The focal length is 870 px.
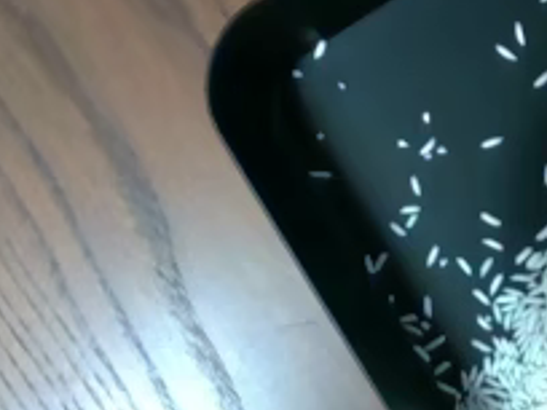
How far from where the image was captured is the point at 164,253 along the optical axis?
279mm

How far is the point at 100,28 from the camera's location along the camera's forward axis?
282 millimetres

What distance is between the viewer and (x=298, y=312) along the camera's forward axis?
0.270 meters

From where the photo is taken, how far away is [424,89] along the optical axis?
0.259 meters

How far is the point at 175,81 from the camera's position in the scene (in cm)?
27.7

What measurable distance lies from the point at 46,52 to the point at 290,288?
0.351ft

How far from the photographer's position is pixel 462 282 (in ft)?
0.843

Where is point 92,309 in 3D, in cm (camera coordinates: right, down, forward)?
(-5.6, 3.3, 28.5)

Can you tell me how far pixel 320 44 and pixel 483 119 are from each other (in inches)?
2.12

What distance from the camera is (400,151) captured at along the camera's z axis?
26.1 centimetres

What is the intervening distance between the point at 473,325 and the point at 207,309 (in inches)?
3.26

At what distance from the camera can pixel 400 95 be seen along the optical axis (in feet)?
0.853

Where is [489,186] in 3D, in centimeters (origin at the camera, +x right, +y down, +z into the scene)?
(6.5, -0.6, 25.5)

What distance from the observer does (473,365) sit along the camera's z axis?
256 mm

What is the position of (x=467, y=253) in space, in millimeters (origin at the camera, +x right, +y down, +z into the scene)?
(59, 14, 256)

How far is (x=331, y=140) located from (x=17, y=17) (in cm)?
10.8
